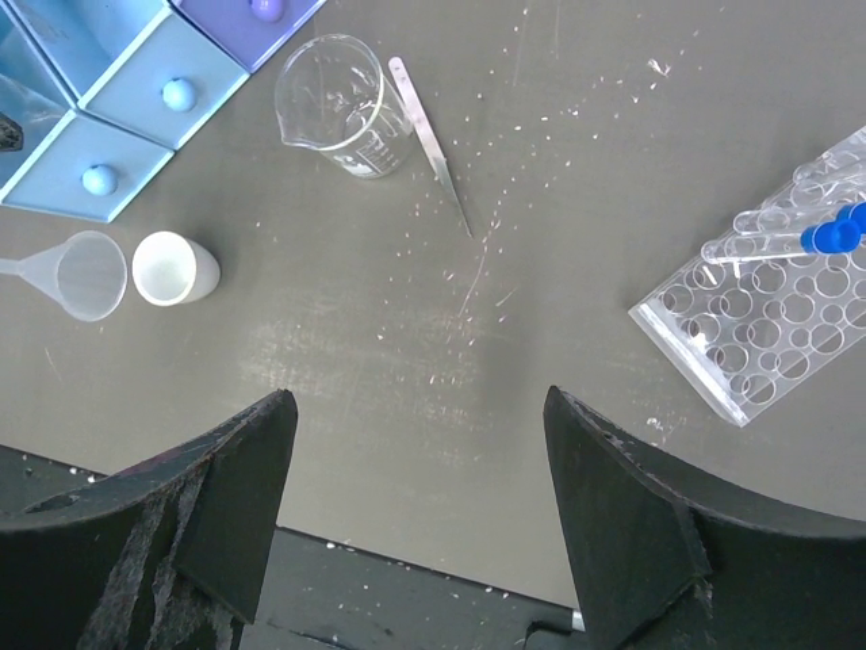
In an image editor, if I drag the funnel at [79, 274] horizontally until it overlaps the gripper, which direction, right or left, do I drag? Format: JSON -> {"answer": "right"}
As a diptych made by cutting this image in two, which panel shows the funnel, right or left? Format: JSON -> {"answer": "left"}
